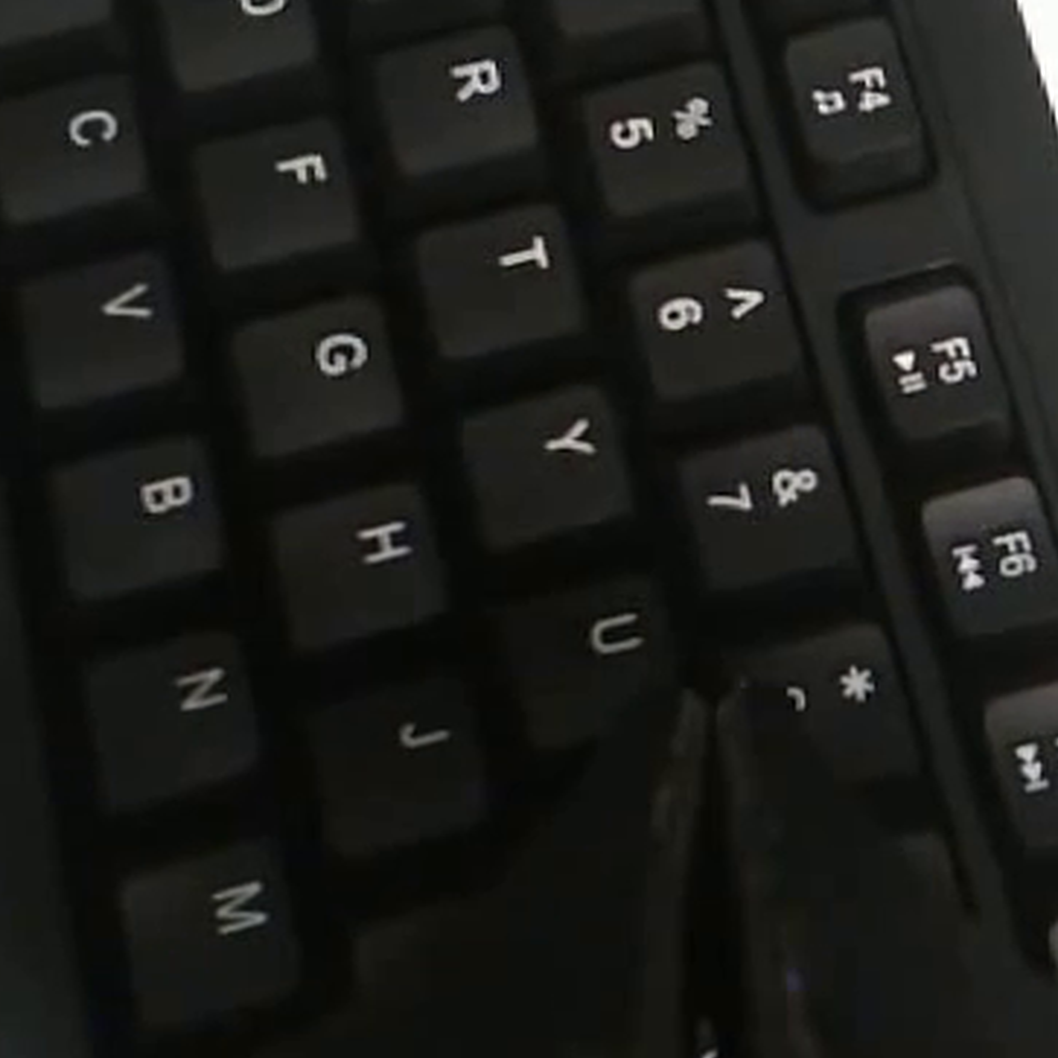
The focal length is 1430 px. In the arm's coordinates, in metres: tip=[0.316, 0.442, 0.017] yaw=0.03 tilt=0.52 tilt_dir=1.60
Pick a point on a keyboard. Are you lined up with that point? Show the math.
Keyboard: at (397, 298)
Where the gripper would land: (708, 860)
Gap right in the picture ≈ -0.030 m
Gap up in the picture ≈ 0.052 m
Picture right, in the arm's axes = (cos(yaw), sin(yaw)) = (cos(0.03), sin(0.03)) = (1.000, 0.030)
Picture up, in the arm's axes = (-sin(yaw), cos(yaw)) = (-0.030, 1.000)
Move = gap right × picture right + gap up × picture up = -0.030 × (1.000, 0.030) + 0.052 × (-0.030, 1.000) = (-0.032, 0.051) m
New position = tip + move = (0.316, 0.442) + (-0.032, 0.051) = (0.284, 0.493) m
Length of the move = √((-0.032)² + 0.051²) = 0.060 m
Lined up (within 0.02 m)? 0.060 ≥ 0.02, so no
